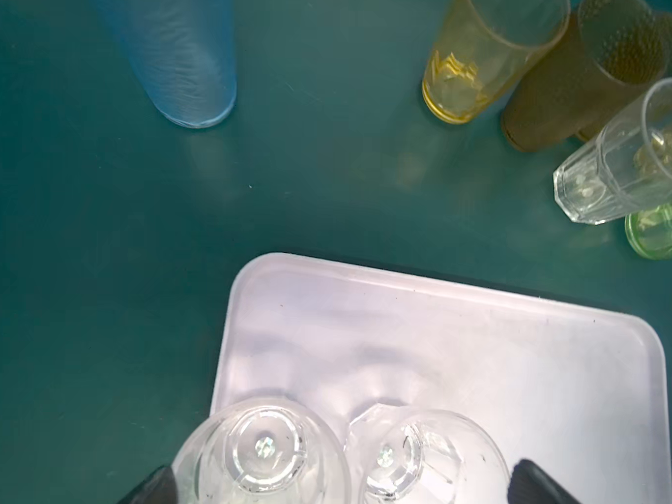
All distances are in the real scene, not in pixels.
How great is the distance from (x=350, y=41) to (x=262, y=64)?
3.33 inches

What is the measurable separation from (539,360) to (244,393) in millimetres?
244

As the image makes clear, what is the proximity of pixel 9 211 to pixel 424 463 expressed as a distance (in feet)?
1.117

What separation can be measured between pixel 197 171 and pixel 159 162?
28 millimetres

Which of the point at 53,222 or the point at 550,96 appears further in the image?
the point at 550,96

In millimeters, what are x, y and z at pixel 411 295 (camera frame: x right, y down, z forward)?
(62, 35, 266)

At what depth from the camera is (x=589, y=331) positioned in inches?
11.30

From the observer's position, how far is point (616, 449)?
26.5 centimetres

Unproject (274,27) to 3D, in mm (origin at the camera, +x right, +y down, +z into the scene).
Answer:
(-53, -180, 310)

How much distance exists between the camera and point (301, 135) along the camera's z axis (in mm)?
288

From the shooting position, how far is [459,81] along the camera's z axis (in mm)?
274

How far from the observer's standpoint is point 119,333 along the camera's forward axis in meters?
0.227

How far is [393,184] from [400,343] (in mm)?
127

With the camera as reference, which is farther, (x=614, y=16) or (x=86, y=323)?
(x=614, y=16)

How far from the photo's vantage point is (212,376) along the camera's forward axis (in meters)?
0.229

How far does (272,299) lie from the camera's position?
0.246 metres

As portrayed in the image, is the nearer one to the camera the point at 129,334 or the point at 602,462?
the point at 129,334

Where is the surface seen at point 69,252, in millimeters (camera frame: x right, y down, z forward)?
(-186, 1, 235)

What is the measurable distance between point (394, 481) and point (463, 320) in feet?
0.420

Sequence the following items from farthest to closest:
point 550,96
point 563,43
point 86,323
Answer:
1. point 550,96
2. point 563,43
3. point 86,323

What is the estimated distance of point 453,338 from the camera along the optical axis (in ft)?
0.865

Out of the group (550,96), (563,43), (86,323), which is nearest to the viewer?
(86,323)

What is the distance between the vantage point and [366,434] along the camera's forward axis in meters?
0.233
